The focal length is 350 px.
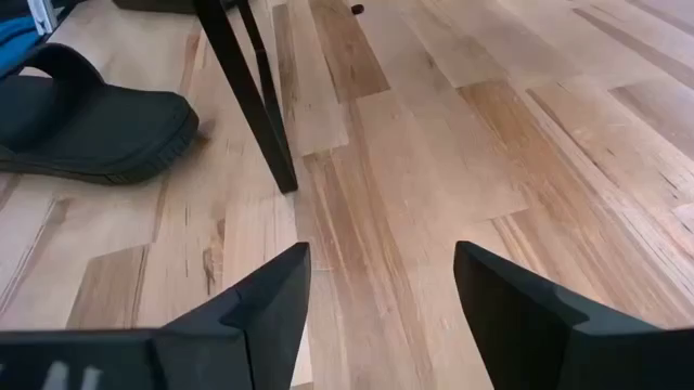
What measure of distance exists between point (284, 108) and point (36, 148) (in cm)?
19.4

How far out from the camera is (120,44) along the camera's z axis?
42.5cm

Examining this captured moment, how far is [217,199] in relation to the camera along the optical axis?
0.232 m

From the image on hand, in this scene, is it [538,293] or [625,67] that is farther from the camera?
[625,67]

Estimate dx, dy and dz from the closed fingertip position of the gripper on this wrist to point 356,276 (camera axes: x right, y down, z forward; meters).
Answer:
(-0.009, 0.024, 0.073)

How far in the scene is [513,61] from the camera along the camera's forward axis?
0.278m

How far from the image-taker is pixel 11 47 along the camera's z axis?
1.548 feet

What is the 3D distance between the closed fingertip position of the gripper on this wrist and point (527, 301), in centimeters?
4.7

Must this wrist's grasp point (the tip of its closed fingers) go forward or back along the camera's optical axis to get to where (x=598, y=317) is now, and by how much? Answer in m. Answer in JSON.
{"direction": "back", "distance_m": 0.049}

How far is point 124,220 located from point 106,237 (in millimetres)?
15

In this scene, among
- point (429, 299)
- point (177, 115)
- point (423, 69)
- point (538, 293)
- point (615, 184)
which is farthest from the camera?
point (423, 69)

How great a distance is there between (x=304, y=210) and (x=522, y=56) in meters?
0.214

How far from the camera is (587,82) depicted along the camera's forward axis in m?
0.247

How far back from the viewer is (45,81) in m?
0.321

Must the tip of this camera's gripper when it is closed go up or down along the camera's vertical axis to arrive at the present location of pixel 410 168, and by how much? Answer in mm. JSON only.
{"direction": "up", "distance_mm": 36}

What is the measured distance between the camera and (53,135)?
0.277m

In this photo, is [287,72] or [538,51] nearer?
[538,51]

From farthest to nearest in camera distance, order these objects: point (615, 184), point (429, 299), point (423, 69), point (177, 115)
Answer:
1. point (423, 69)
2. point (177, 115)
3. point (615, 184)
4. point (429, 299)

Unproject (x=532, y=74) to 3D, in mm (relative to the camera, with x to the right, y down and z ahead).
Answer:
(135, -92, 263)

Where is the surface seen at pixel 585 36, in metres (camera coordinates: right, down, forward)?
(0.188, -0.130, 0.283)

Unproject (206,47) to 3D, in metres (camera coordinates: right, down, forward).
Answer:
(-0.162, -0.163, 0.383)

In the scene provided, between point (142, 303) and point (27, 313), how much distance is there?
71mm

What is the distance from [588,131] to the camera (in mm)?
219

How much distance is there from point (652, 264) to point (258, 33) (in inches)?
14.40

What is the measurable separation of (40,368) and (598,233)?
20.9 centimetres

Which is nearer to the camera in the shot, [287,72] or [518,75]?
[518,75]

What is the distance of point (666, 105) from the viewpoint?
0.222 m
